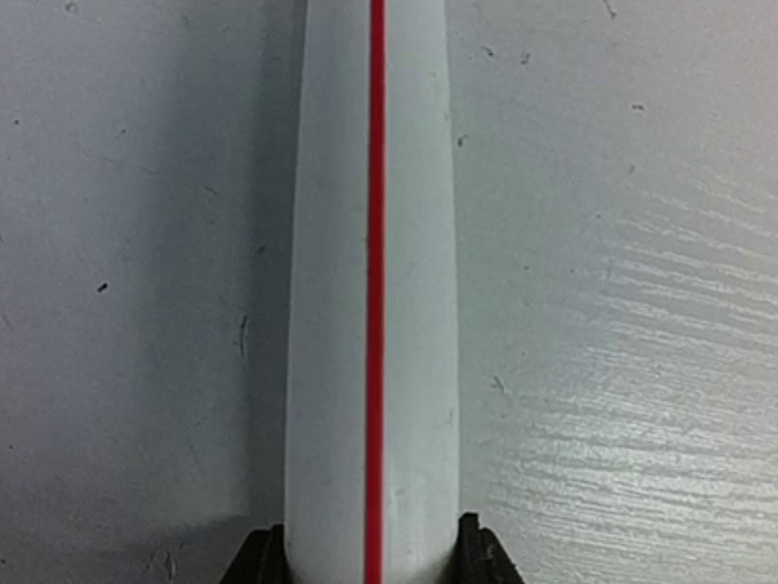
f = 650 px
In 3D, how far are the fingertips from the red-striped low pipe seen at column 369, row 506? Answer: About 1.3cm
